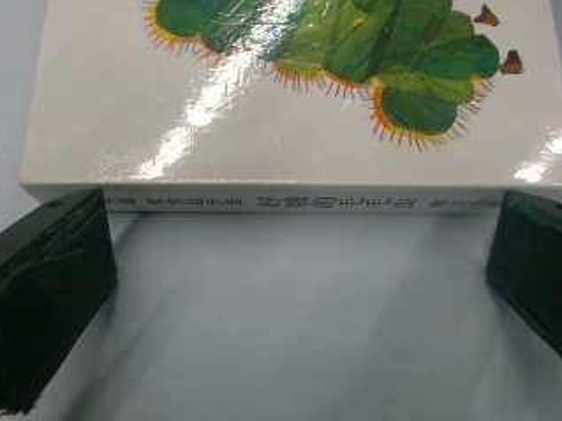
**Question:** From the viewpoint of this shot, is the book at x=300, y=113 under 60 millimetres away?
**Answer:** no

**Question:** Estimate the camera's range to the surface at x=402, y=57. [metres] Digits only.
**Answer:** 0.107

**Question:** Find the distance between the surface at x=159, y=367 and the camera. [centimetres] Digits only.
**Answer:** 9.5

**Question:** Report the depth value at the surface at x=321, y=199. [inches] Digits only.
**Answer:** 4.1

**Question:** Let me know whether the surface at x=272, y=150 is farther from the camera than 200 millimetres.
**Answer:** no

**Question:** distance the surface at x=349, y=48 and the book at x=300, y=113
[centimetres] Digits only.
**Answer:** 2.5

